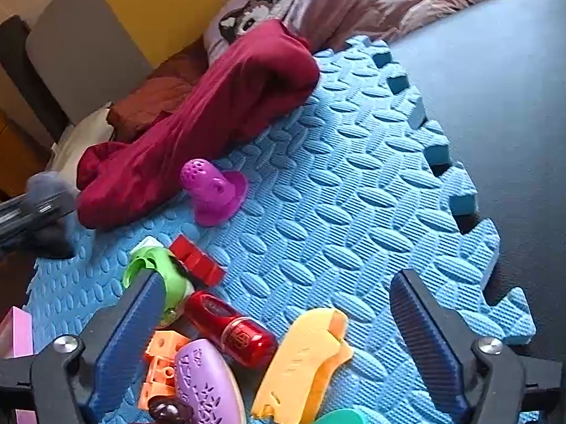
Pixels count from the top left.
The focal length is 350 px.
What width must the gripper clear to close on the magenta perforated cone at [212, 195]? Answer in a sentence.
Answer:
In reality, the magenta perforated cone at [212, 195] is 51 millimetres wide.
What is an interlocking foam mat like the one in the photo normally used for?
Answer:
It is normally used to give a soft, cushioned surface on the floor.
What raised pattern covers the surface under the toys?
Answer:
Ovals in a woven-looking pattern
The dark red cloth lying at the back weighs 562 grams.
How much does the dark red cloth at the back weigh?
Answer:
The dark red cloth weighs 562 grams.
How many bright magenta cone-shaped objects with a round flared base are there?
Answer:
There is one.
